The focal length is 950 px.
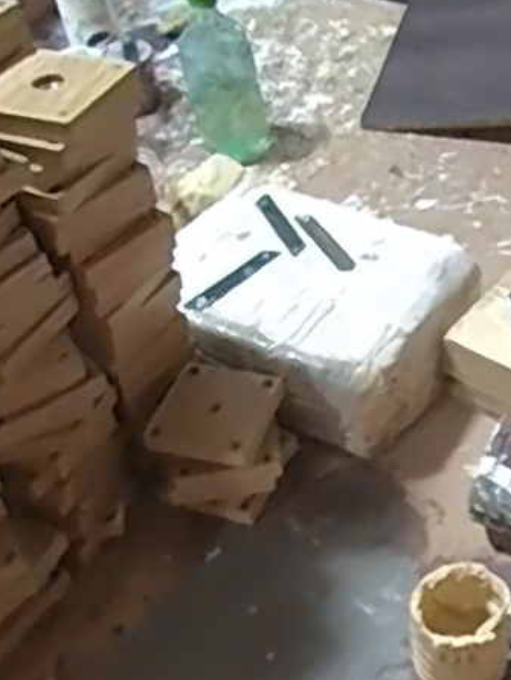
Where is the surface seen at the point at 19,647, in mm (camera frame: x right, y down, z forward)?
(-167, 221, 699)

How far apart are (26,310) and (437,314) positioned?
337mm

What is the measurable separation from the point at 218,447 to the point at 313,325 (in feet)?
0.457

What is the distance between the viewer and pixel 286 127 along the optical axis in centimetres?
117.5

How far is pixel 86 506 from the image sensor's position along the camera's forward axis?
73.4 centimetres

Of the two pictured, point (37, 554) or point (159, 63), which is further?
point (159, 63)

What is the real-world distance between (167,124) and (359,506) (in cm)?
65.4

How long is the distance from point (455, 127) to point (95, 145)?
605 mm

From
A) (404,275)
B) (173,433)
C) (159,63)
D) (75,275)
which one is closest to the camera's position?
(75,275)

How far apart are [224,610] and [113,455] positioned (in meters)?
0.158

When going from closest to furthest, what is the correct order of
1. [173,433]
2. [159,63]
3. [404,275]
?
[173,433] → [404,275] → [159,63]

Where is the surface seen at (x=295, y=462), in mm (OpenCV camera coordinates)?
(34, 103, 791)

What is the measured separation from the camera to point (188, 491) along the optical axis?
0.747 m

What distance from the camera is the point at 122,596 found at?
0.723 metres

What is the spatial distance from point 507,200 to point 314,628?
0.552 m

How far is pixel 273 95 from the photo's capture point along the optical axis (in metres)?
1.223

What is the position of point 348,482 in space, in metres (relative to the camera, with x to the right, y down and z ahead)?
(0.077, 0.118, 0.775)

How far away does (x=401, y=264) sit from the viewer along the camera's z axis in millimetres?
819

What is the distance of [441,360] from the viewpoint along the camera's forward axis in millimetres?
799

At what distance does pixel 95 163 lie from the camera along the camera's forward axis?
61.5 centimetres

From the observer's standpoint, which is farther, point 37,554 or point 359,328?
point 359,328

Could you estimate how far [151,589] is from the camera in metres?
0.727

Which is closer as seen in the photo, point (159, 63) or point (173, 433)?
point (173, 433)
